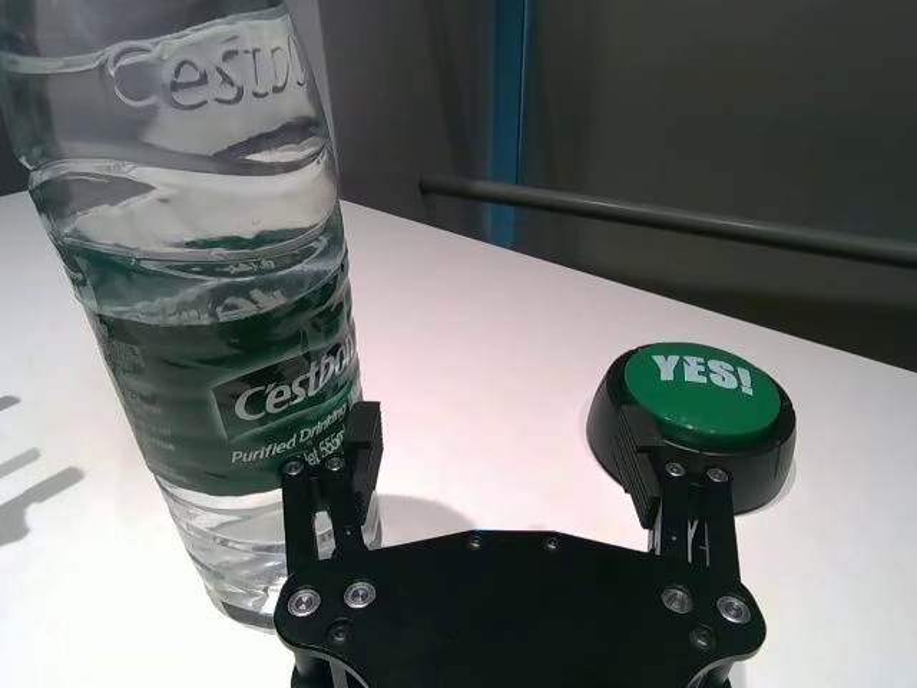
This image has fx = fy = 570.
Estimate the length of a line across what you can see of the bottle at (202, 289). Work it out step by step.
Physical size ≈ 5.6 cm
Endpoints: (94, 328), (344, 240)
Apparent size = sqrt((344 - 94)^2 + (328 - 240)^2) = 265 px
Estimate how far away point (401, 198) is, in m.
0.687
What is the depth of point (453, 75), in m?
0.671
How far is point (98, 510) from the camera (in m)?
0.236
